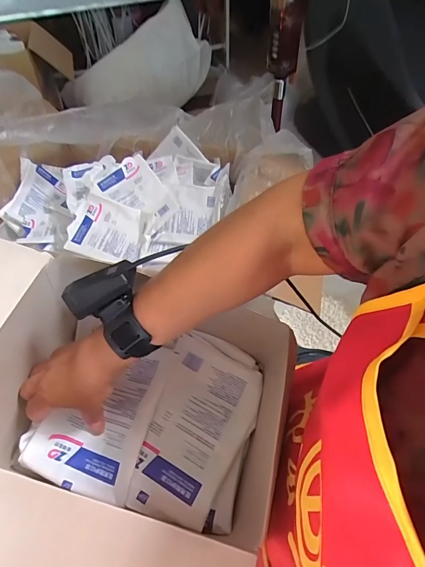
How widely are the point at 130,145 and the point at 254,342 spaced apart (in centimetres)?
71.5

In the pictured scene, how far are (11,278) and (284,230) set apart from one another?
0.868ft

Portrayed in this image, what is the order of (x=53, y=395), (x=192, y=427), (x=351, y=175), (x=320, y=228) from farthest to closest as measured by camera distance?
(x=192, y=427) > (x=53, y=395) > (x=320, y=228) > (x=351, y=175)

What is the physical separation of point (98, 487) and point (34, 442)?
92 millimetres

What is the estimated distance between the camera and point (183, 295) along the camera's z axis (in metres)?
0.296

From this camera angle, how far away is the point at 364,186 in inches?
7.94

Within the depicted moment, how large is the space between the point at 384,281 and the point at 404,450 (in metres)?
0.104

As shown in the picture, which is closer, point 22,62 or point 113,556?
point 113,556

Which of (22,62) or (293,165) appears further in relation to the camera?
(22,62)

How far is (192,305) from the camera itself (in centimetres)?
29.9

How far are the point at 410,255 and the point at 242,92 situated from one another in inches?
97.50

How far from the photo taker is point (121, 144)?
91.7cm

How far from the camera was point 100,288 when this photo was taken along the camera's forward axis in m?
0.318

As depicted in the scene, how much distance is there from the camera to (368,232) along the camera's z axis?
20.8 cm

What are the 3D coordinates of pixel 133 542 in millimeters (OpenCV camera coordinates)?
(-56, 185, 243)

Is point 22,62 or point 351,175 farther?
point 22,62

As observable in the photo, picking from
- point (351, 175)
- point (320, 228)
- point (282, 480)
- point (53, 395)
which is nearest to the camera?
point (351, 175)

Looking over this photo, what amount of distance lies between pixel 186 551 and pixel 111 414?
20.5 centimetres

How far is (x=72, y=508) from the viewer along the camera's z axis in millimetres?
247

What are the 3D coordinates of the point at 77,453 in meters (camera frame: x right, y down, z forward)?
(-0.155, 0.194, 0.389)

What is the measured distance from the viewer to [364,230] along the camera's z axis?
20.8cm

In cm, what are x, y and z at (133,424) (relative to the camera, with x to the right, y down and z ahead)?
(-9.2, 16.4, 39.6)

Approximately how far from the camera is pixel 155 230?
0.708 metres
